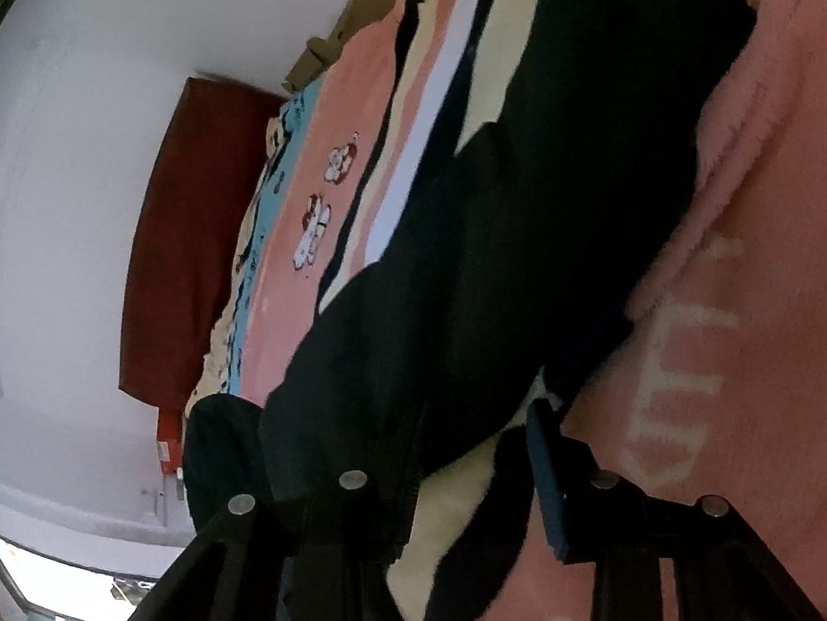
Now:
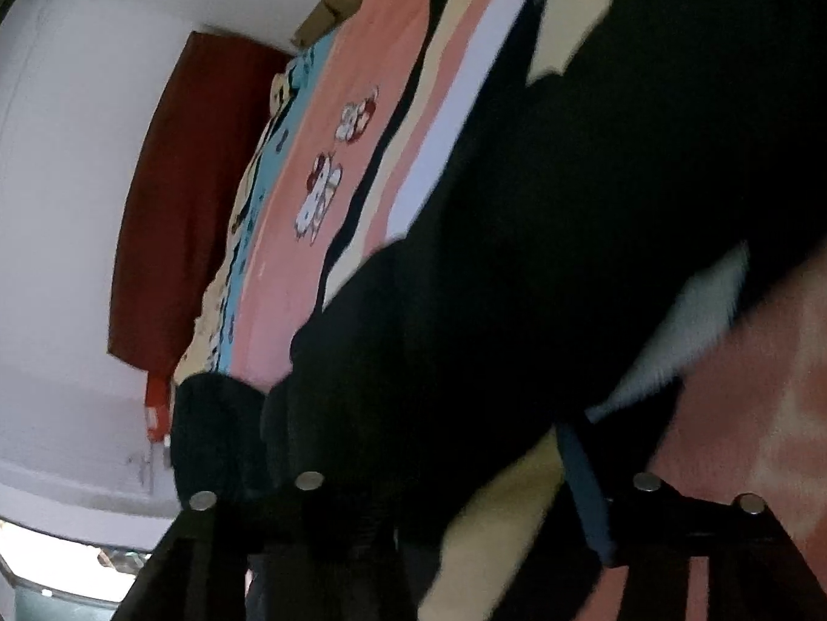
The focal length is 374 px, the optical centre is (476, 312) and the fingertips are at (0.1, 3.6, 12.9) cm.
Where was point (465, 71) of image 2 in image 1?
[420, 117]
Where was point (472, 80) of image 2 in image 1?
[425, 125]
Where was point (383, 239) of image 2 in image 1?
[362, 266]
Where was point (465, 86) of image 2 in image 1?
[420, 131]
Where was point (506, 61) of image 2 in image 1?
[448, 108]
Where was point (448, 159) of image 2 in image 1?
[407, 197]
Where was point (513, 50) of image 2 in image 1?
[453, 99]
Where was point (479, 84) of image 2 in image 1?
[430, 128]
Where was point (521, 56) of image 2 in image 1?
[459, 106]
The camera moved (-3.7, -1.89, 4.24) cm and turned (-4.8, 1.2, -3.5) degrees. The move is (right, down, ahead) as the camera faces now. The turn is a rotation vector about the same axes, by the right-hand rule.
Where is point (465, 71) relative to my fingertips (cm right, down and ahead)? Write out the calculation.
Same point in image 1: (420, 117)
Lens distortion: too large to triangulate
Depth by eye ≈ 24.8 cm
Right of the camera ≈ -0.9 cm
Down from the camera ≈ -18.8 cm
From the fingertips = (right, down, depth) - fingertips = (-0.9, -18.8, 24.8) - (0.1, 3.6, 12.9) = (-1.0, -22.4, 11.9) cm
If I closed now, would that point be between the fingertips? no
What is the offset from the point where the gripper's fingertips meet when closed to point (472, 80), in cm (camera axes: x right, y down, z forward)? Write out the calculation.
Same point in image 1: (425, 125)
Lens distortion: too large to triangulate
Depth by eye ≈ 23.9 cm
Right of the camera ≈ -0.3 cm
Down from the camera ≈ -17.2 cm
From the fingertips = (right, down, depth) - fingertips = (-0.3, -17.2, 23.9) - (0.1, 3.6, 12.9) = (-0.4, -20.8, 11.0) cm
If I closed now, would that point be between the fingertips? no
